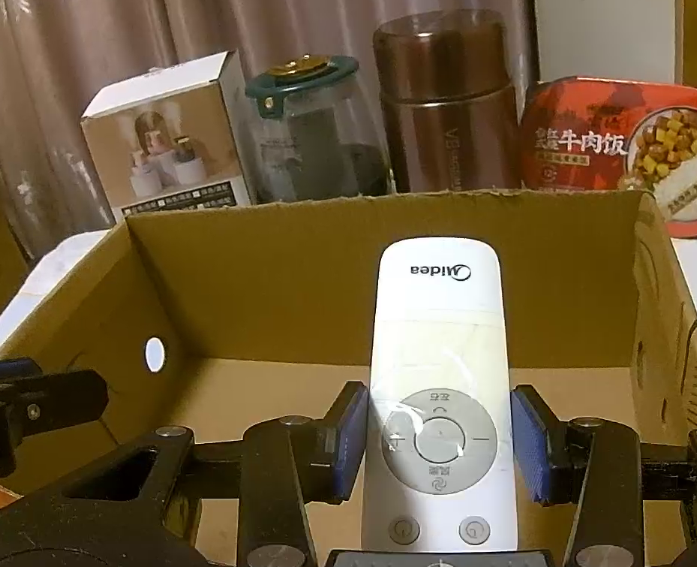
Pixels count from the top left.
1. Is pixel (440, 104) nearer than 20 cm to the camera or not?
no
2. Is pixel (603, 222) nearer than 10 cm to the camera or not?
no
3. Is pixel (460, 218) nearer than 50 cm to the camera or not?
yes
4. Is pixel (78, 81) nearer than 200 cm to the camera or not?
yes
